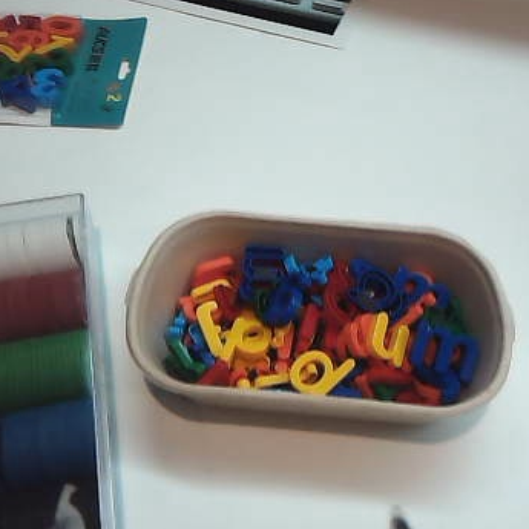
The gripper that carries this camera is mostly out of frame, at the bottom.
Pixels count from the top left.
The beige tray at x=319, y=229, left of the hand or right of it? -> right
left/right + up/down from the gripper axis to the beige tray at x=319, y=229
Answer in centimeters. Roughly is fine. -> right 2, down 11
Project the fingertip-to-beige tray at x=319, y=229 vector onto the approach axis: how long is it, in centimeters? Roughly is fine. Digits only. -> 27
